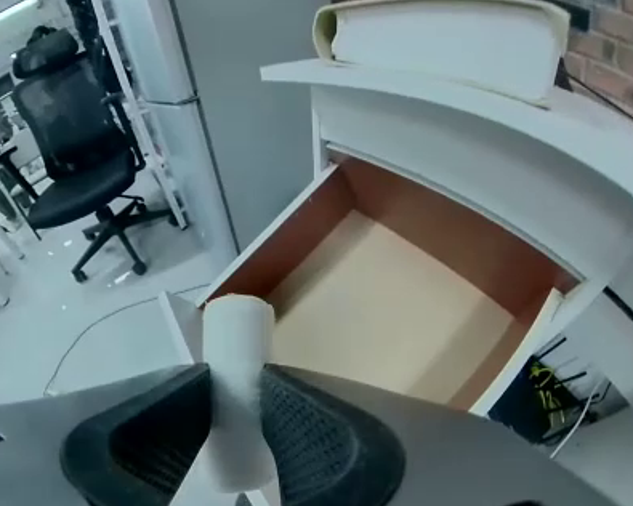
Which has the larger depth value, pixel (x=88, y=159) or the tan wooden floor at (x=409, y=289)? -> pixel (x=88, y=159)
pixel (x=334, y=128) or pixel (x=237, y=87) nearer to camera -> pixel (x=334, y=128)
Report the depth value at pixel (x=398, y=109). Measure in inches. -> 7.8 in
Tell me if pixel (x=406, y=273) is farther away than pixel (x=39, y=284). -> no
